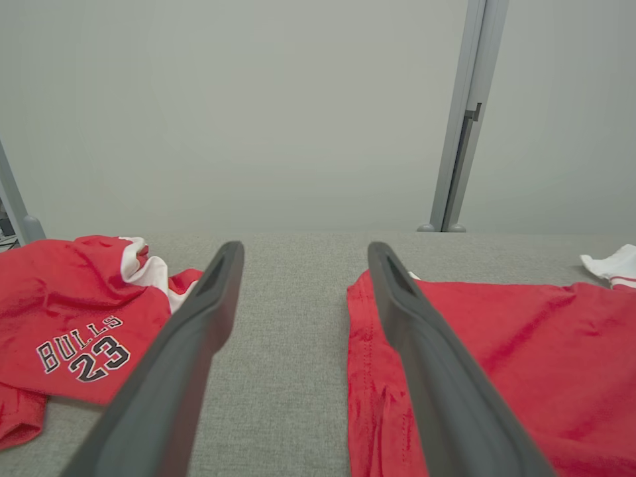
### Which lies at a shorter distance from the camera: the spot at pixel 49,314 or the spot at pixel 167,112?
spot at pixel 49,314

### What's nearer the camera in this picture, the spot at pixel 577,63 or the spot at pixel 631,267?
spot at pixel 631,267

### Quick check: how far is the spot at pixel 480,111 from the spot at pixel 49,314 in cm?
71.8

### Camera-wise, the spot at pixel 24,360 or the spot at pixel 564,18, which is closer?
spot at pixel 24,360

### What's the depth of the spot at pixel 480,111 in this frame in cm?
62.1

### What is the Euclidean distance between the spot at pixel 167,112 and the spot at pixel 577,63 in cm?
78.9

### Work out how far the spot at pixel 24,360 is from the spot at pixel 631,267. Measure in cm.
57.7

